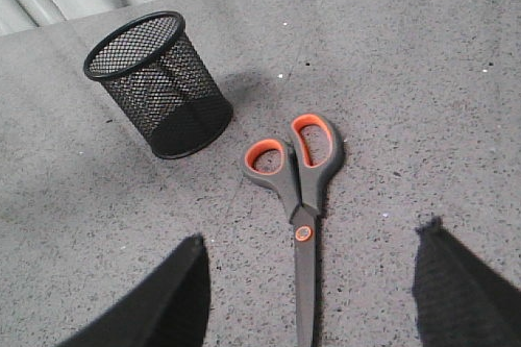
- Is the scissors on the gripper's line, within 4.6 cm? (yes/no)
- no
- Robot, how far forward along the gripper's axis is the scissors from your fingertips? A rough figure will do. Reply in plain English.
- The scissors: 22 cm.
